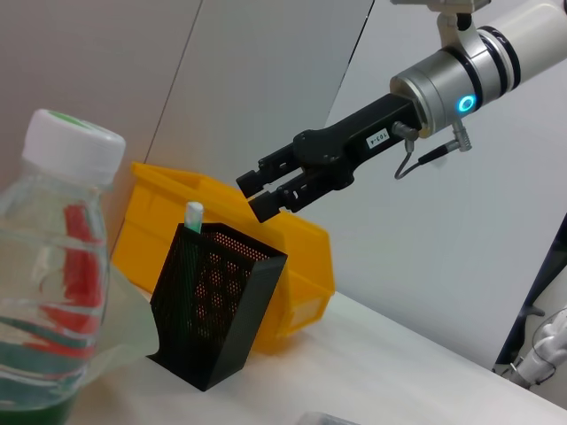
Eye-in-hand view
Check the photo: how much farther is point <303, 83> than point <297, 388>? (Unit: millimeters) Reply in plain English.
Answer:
327 mm.
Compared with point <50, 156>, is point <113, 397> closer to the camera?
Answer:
nope
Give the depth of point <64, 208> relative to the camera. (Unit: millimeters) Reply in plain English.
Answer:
188 mm.
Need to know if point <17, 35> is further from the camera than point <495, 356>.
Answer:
nope
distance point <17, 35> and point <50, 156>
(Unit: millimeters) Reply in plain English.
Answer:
280 mm
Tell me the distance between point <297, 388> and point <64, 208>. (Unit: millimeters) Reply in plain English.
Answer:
Roughly 339 mm.
